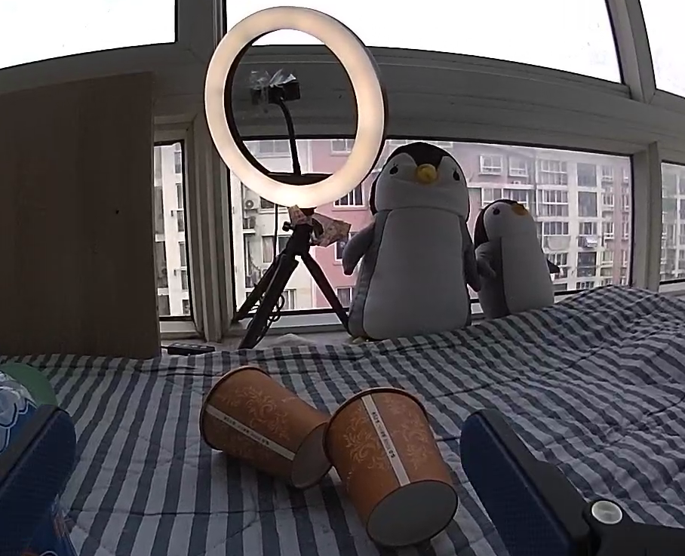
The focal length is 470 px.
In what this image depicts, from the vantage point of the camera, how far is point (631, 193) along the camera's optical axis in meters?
0.872

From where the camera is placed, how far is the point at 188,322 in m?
0.696

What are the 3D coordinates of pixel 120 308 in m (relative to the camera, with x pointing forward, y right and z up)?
(0.565, -0.291, -0.041)

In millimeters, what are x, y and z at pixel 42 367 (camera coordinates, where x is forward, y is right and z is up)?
(479, -363, -112)

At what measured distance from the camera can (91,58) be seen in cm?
56.8

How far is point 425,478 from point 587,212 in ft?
2.674

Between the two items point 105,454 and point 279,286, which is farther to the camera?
point 279,286

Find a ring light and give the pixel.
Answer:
(293,102)

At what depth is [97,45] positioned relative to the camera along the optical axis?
587mm

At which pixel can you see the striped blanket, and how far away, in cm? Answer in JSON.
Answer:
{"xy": [640, 394], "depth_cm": 38.3}

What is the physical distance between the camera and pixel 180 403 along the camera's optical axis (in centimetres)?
42.1

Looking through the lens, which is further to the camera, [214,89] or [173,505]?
[214,89]

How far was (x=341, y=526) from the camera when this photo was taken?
252mm

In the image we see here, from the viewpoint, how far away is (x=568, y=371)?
18.57 inches

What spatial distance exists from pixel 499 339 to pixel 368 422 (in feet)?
1.219

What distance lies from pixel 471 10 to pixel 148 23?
565mm

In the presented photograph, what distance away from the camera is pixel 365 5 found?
0.693 m

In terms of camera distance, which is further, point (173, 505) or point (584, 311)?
point (584, 311)

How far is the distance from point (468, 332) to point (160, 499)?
0.451 metres
